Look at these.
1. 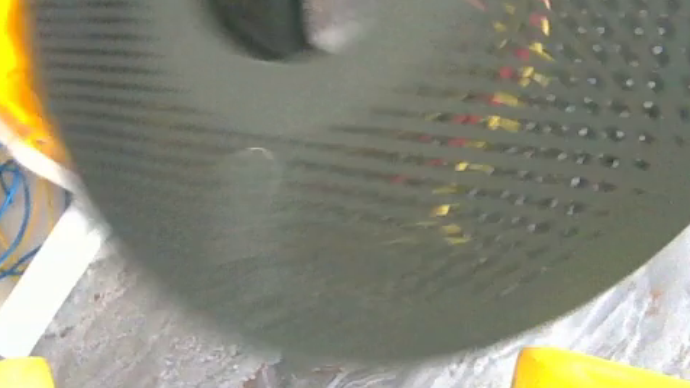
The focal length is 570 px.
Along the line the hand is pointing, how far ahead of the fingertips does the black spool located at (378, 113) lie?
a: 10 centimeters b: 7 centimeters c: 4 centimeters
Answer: c
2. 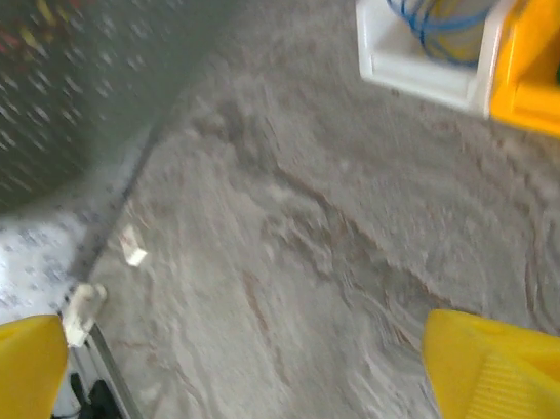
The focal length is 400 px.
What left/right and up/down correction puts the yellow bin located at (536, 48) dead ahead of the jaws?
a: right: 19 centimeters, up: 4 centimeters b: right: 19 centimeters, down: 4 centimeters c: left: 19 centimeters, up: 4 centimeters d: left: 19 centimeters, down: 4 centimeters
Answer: a
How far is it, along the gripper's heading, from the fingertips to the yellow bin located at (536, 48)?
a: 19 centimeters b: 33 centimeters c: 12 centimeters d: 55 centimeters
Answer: a
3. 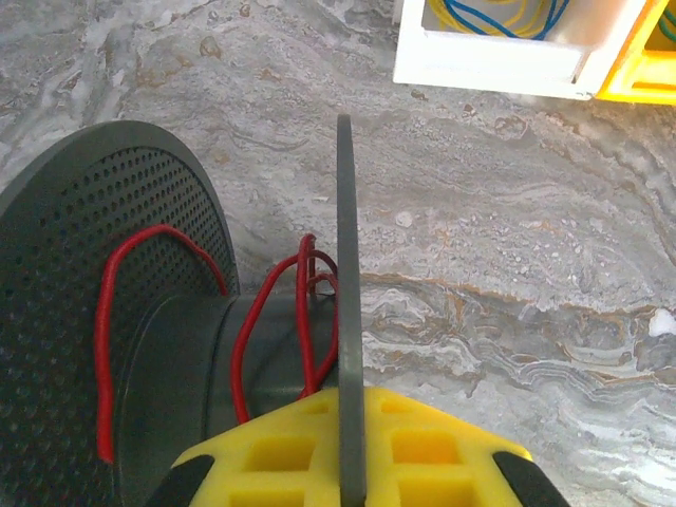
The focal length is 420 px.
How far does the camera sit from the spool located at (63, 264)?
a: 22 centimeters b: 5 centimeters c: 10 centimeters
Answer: c
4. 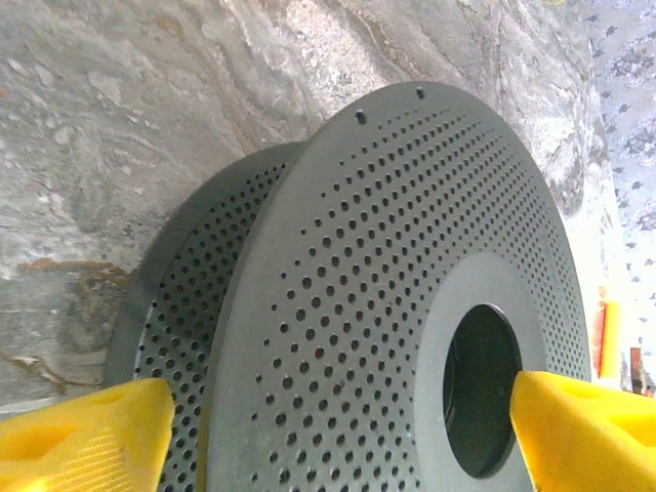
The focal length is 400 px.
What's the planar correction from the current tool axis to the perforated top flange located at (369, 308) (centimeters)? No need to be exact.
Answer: right: 1 centimeter, up: 2 centimeters
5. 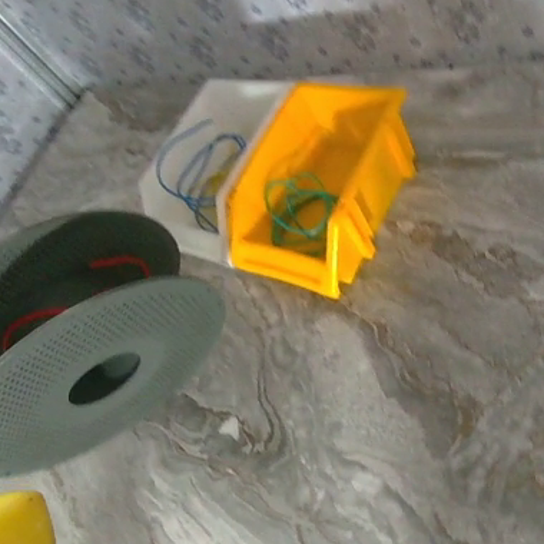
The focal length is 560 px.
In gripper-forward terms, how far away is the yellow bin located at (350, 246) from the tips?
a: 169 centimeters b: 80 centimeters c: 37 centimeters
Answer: c
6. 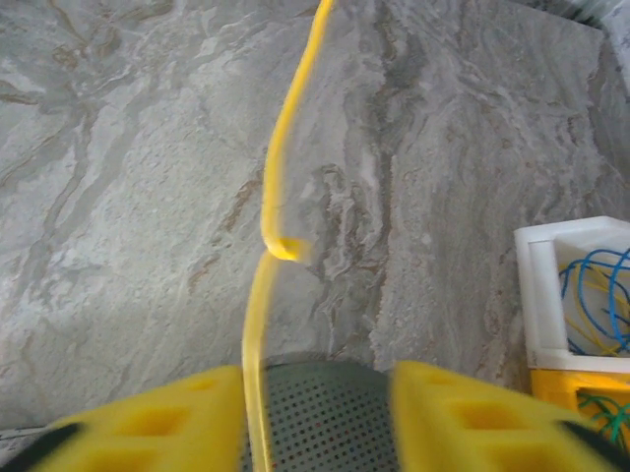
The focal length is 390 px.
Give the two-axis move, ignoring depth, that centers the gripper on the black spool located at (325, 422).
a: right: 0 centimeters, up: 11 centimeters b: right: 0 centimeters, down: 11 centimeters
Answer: b
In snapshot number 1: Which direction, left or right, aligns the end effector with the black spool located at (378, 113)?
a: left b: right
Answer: b
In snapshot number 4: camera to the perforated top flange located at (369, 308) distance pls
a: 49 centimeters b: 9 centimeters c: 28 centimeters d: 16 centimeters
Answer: b
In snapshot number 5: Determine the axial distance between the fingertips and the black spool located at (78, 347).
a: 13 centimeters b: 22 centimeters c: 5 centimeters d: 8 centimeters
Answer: b
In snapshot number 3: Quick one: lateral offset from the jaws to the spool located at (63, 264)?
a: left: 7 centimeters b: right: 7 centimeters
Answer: a
